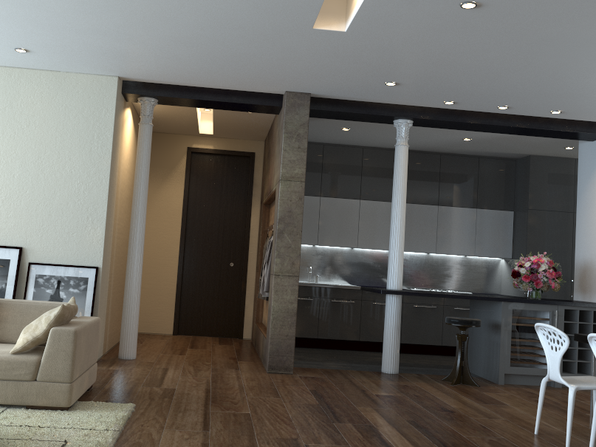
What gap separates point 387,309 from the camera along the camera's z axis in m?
7.51

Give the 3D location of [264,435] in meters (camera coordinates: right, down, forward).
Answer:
(-0.22, 1.40, 4.31)

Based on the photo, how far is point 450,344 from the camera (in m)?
9.44

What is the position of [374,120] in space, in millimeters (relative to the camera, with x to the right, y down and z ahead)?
(896, -1210, 7706)

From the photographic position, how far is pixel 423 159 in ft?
32.7

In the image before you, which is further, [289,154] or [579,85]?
[289,154]

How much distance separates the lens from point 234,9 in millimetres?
4865

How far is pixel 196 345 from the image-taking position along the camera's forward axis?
28.4 ft

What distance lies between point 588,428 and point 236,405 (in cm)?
280

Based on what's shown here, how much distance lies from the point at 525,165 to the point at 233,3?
6.47 meters

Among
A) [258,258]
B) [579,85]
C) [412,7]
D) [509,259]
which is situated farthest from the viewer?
[509,259]

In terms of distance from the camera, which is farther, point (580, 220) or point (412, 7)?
point (580, 220)

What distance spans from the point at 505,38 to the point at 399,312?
11.2ft

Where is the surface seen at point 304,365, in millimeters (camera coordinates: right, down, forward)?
(74, 1634, 7567)

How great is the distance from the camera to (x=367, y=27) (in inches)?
200

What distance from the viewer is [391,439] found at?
4.48 metres

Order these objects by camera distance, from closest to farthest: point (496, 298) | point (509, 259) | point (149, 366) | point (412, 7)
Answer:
point (412, 7), point (149, 366), point (496, 298), point (509, 259)

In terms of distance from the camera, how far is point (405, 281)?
10217mm

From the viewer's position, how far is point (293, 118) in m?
7.03

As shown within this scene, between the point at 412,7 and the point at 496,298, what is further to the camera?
the point at 496,298

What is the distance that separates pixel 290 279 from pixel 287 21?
285cm

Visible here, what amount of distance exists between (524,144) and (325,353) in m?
3.94

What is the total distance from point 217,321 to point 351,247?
2285mm
